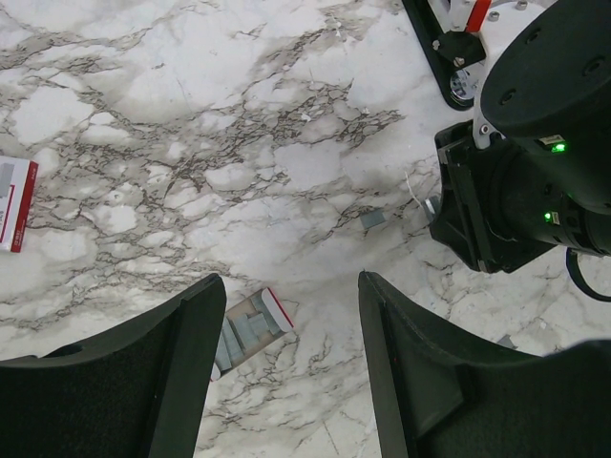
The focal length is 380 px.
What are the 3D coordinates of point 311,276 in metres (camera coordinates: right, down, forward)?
(0.002, 0.035, 0.312)

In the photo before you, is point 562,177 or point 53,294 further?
point 53,294

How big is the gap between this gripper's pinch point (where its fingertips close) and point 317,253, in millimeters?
166

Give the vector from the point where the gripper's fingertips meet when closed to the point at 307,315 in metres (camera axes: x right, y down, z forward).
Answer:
(0.006, 0.048, 0.159)

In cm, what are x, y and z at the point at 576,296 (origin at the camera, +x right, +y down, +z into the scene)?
(25.6, 6.0, 35.5)

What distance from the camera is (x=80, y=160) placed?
288 millimetres

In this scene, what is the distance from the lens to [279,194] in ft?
1.028

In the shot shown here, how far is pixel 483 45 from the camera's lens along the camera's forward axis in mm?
198

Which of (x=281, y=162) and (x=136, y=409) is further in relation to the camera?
(x=281, y=162)

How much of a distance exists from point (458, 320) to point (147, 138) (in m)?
0.306

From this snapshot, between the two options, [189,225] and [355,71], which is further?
[355,71]

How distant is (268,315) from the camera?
299 millimetres

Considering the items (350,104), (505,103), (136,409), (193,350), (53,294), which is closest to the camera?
(136,409)

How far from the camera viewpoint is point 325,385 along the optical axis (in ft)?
1.003

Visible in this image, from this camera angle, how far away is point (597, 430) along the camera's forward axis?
0.034m

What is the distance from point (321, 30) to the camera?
334 millimetres

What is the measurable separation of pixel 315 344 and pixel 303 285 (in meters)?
0.049

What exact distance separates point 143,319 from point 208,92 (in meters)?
0.260

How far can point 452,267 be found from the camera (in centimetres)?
33.5

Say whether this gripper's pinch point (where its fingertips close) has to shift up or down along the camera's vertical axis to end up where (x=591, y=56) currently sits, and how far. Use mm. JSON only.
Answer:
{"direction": "up", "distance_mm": 69}

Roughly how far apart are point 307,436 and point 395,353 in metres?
0.248

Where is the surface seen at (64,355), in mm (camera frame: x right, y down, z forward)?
(-47, 23, 71)

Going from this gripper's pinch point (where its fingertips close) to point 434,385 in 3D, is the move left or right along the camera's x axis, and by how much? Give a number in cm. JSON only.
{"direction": "right", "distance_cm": 2.9}

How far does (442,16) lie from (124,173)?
0.993 ft

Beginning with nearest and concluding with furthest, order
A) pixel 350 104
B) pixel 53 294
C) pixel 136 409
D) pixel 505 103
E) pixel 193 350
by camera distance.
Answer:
1. pixel 136 409
2. pixel 193 350
3. pixel 505 103
4. pixel 53 294
5. pixel 350 104

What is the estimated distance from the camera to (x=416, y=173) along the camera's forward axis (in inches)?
13.28
